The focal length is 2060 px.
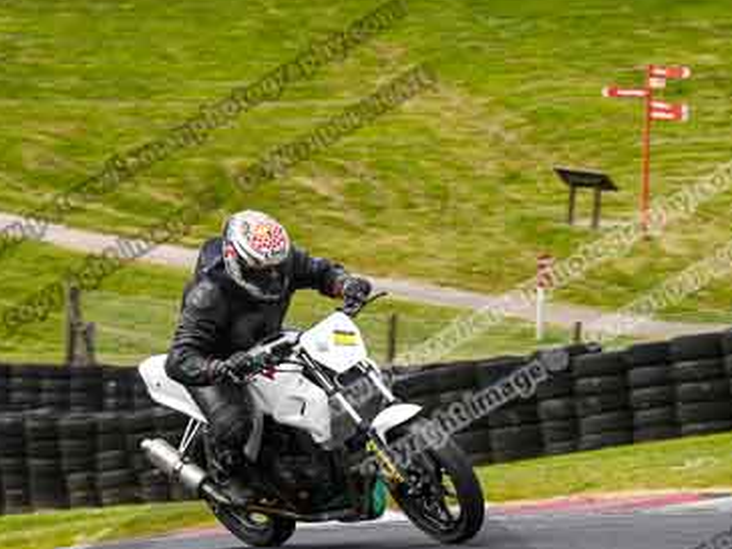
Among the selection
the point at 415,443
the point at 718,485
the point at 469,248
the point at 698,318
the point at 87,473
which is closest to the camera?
the point at 415,443

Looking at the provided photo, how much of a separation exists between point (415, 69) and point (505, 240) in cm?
1461

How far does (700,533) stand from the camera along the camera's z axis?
11747 mm

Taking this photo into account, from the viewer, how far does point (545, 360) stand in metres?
18.8

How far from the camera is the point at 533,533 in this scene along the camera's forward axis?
1229 centimetres

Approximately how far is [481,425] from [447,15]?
46520 mm

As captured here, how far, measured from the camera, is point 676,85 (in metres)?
58.0

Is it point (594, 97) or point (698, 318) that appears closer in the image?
point (698, 318)

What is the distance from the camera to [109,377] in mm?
26731

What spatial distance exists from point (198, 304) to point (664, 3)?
5552 cm

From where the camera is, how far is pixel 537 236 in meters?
46.7

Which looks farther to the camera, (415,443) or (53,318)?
(53,318)

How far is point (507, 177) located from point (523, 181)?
48 cm

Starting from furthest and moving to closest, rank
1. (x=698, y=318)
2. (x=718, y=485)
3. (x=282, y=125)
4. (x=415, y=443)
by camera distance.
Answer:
(x=282, y=125) → (x=698, y=318) → (x=718, y=485) → (x=415, y=443)

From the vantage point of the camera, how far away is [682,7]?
215 feet

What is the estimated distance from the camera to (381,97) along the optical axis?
5767 centimetres

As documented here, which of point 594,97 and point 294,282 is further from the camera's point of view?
point 594,97

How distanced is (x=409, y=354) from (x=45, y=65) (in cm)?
3138

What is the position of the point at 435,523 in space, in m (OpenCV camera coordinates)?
(0.40, 1.43, 11.82)

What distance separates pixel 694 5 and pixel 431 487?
5569 centimetres

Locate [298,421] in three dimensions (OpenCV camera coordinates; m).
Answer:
(-0.39, 0.85, 11.94)

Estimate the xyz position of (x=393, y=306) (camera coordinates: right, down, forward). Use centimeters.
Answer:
(52, 62, 3959)

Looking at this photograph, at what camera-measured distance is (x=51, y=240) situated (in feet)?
150
